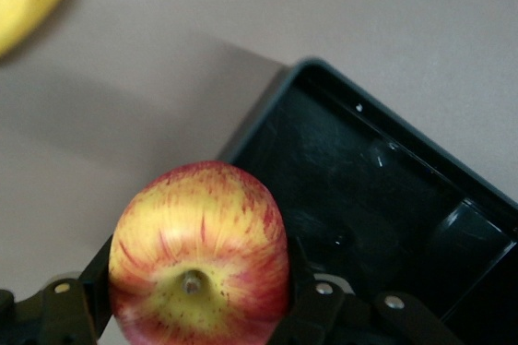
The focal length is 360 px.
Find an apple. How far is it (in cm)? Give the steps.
Location: (199, 257)
Edge pixels: (110, 253), (288, 253)
Apparent size = 288 - 110 = 178 px
True size ≈ 6.2 cm
Distance = focal length · true size / apparent size = 360 · 6.2 / 178 = 12.5 cm
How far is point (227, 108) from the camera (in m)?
0.336
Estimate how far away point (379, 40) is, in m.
0.319
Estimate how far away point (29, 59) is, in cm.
32.9
